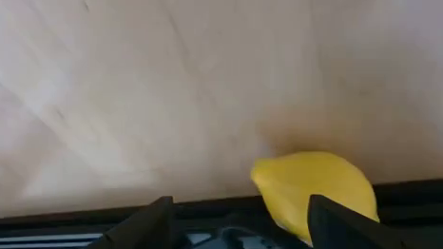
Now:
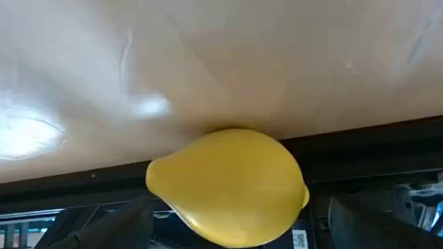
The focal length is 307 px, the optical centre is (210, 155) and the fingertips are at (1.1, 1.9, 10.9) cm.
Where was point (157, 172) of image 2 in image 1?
[261, 169]
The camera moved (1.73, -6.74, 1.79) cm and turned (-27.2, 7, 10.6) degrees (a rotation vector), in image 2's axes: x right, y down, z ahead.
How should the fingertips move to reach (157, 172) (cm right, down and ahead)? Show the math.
Same point in image 1: (261, 169)
Lens distortion: small
Without the rotation = (261, 169) rotated by (27.2, -7, -10.6) degrees = (213, 9)
Parallax in y = 9 − 172 = -163 px
Pixels from centre = 9 − 155 = -146 px
Depth = (focal length × move down − pixels from centre × move ahead) ÷ parallax = (307 × (-6.74) − (-146) × 1.79) ÷ (-163) = (-2069.18 − (-261.34)) ÷ (-163) = -1807.84 ÷ (-163) = 11.1 cm
Right of the camera = (x − centre x) × depth ÷ focal length = (157 − 210) × 11.1 ÷ 307 = -1.9 cm
Down from the camera = (y − centre y) × depth ÷ focal length = (172 − 155) × 11.1 ÷ 307 = 0.6 cm
From the fingertips = (right, down, depth) − fingertips = (-1.9, 0.6, 11.1) − (1.1, 1.9, 10.9) = (-3.0, -1.3, 0.2) cm
Between the fingers? maybe
